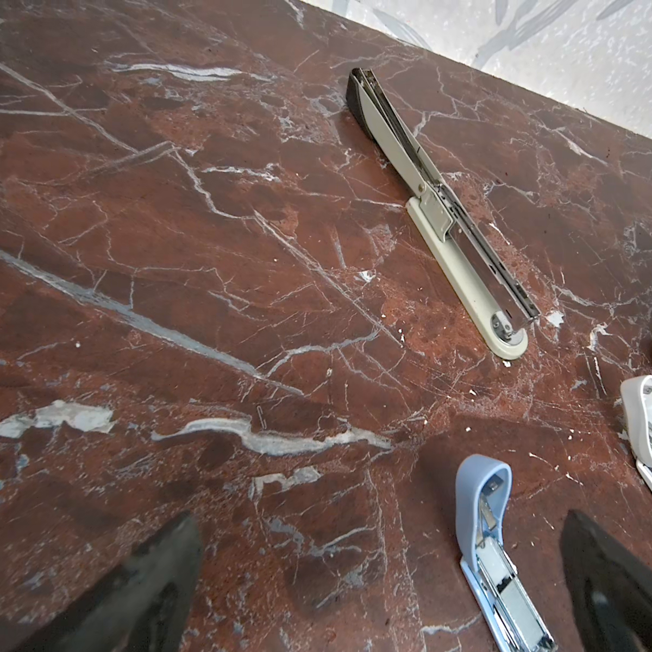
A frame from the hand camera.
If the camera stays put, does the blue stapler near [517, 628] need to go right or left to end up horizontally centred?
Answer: left
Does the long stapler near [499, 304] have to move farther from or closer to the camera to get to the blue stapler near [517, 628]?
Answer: closer
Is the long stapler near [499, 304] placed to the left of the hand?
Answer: no
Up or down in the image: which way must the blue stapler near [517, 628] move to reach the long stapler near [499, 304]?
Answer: up
